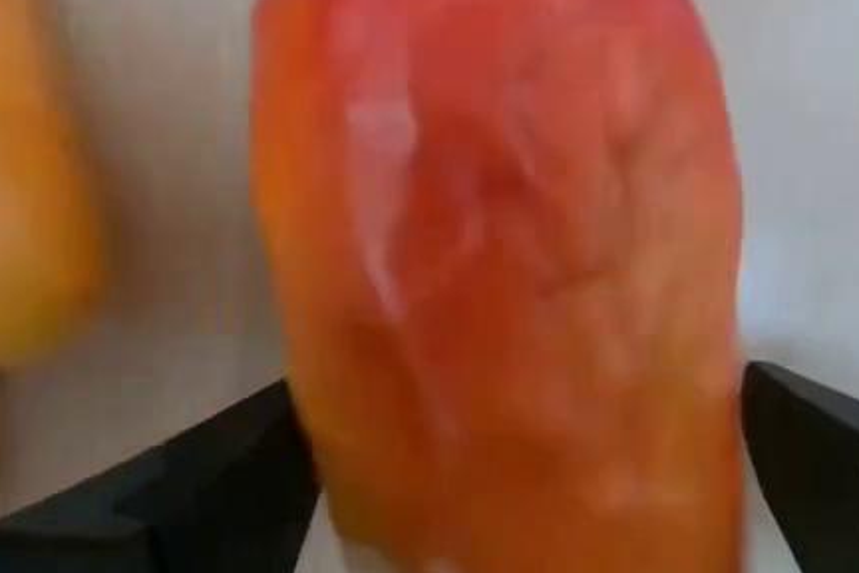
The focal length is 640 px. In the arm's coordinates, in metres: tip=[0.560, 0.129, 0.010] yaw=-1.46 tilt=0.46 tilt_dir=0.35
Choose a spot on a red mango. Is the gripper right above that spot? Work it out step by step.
Red mango: pixel (502, 259)
Spot straight below the gripper: (532, 390)
Error right in the picture: about -0.003 m
Error up in the picture: about 0.018 m
Picture right, in the arm's axes = (cos(yaw), sin(yaw)) = (cos(-1.46), sin(-1.46)) = (0.111, -0.994)
Picture up, in the arm's axes = (-sin(yaw), cos(yaw)) = (0.994, 0.111)
Move = error right * picture right + error up * picture up = -0.003 * (0.111, -0.994) + 0.018 * (0.994, 0.111) = (0.018, 0.005) m
Goal = tip + move = (0.560, 0.129) + (0.018, 0.005) = (0.578, 0.134) m
Length of the move = sqrt(0.018^2 + 0.005^2) = 0.019 m
Lined up (within 0.02 m)? 0.019 < 0.02, so yes
